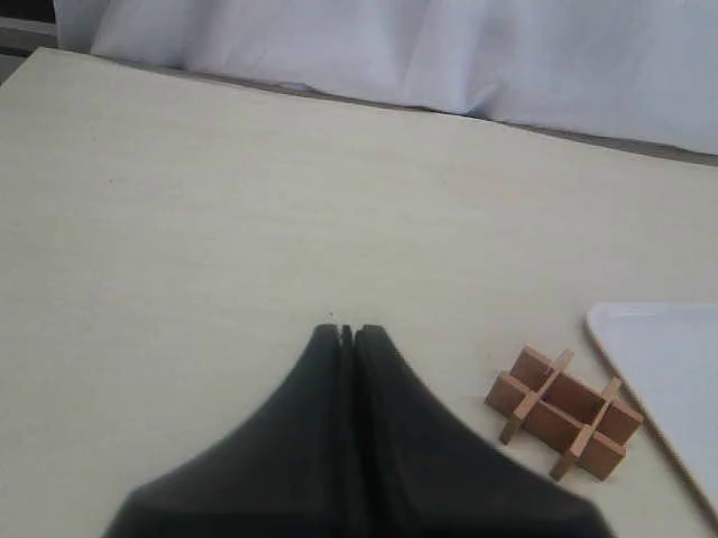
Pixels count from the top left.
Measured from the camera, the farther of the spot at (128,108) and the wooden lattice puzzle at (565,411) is the spot at (128,108).
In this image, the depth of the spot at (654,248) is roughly 0.514 m.
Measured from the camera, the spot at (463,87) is 0.622 m away.
